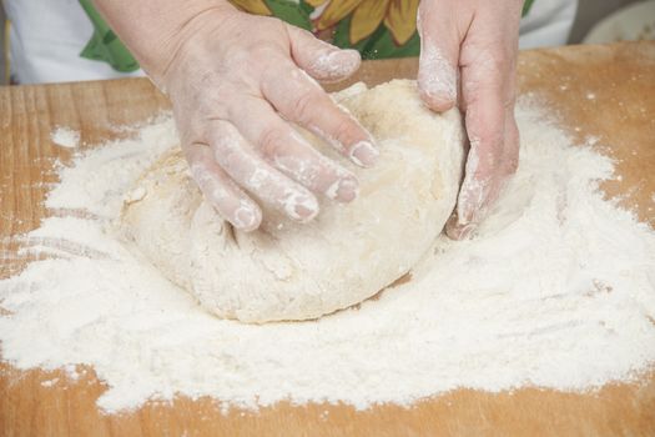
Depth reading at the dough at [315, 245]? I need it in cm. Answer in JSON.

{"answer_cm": 89.0}

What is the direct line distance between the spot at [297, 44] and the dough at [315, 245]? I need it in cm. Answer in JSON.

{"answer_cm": 15.1}

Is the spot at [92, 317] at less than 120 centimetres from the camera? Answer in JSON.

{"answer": true}

